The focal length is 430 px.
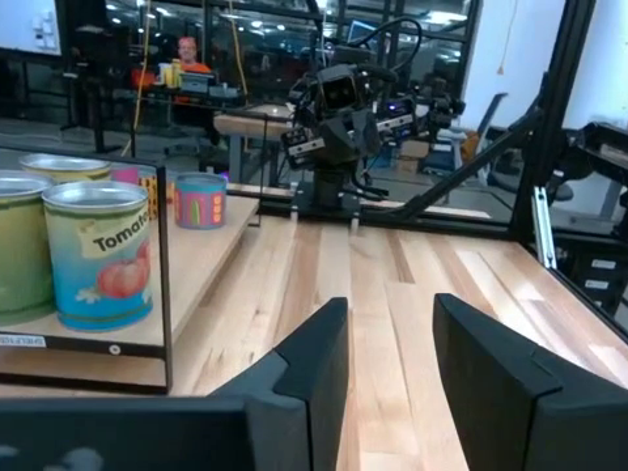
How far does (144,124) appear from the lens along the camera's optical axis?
3785 millimetres

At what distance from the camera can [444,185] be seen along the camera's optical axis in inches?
29.79

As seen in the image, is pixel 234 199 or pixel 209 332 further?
pixel 234 199

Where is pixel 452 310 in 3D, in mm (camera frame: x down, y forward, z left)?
(17, 91, -30)

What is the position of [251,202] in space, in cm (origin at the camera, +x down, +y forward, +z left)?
(-5.3, 69.0, 9.8)

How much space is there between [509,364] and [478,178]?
0.909 meters

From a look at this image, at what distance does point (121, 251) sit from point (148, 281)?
43 mm

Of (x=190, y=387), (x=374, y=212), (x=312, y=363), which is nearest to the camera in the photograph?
(x=312, y=363)

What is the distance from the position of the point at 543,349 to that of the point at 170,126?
4037 mm

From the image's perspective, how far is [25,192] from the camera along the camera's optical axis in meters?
0.311

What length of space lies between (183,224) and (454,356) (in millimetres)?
509

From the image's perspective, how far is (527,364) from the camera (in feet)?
0.211

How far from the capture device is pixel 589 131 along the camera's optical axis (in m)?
0.854

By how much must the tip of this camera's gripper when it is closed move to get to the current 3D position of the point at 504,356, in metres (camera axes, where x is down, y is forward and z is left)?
(0.000, -0.040, -0.012)

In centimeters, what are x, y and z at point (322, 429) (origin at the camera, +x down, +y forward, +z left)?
(3.1, 6.7, -0.1)

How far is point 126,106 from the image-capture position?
3763 millimetres

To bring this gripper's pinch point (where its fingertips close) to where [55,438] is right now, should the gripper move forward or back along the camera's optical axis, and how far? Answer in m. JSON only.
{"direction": "back", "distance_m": 0.070}

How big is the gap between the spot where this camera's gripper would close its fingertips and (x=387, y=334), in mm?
350

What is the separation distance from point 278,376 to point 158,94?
3.872 m

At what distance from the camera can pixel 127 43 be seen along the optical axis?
3.580 metres

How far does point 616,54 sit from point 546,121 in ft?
9.022

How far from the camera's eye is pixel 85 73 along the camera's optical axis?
3.629m

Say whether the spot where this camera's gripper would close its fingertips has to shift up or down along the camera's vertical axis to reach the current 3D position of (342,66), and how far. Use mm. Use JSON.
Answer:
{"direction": "up", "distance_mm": 244}

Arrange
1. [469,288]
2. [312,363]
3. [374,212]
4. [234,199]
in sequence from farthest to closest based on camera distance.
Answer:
[374,212], [234,199], [469,288], [312,363]

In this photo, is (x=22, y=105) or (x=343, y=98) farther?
(x=22, y=105)

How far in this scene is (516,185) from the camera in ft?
2.633

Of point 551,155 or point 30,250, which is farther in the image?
point 551,155
